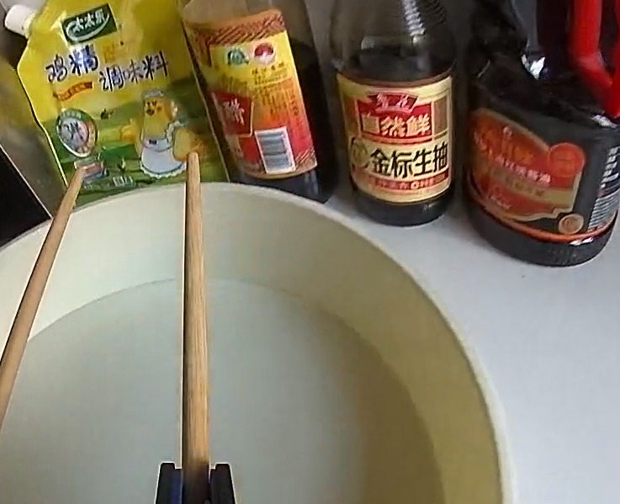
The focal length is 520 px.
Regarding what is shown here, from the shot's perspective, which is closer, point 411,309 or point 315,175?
point 411,309

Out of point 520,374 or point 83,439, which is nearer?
point 83,439

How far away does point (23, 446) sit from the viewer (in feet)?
0.707

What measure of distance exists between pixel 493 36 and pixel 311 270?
144mm

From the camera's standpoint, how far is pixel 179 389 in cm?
22.8

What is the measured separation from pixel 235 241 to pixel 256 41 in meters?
0.100

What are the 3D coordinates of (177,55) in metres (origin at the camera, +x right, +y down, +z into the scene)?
(-0.076, -0.127, 0.305)

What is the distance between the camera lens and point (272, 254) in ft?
0.803

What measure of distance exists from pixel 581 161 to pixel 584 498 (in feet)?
0.496

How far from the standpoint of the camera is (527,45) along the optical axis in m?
0.209

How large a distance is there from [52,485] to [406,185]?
24.0cm

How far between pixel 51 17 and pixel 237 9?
150mm

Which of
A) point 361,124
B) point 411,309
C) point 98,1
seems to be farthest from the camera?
point 98,1

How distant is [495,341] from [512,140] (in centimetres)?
9.9

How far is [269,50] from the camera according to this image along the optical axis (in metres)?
0.244

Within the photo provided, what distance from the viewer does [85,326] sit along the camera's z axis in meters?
0.261

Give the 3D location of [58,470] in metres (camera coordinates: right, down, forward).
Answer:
(-0.116, 0.100, 0.204)

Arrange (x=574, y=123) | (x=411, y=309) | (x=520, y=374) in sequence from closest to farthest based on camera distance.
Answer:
(x=411, y=309)
(x=574, y=123)
(x=520, y=374)

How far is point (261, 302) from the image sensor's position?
25.4 cm

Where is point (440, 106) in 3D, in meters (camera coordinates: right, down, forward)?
(0.068, -0.075, 0.253)

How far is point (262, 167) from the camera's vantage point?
298mm

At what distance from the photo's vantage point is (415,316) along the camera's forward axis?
0.614 ft

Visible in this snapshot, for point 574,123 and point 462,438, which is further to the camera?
point 574,123
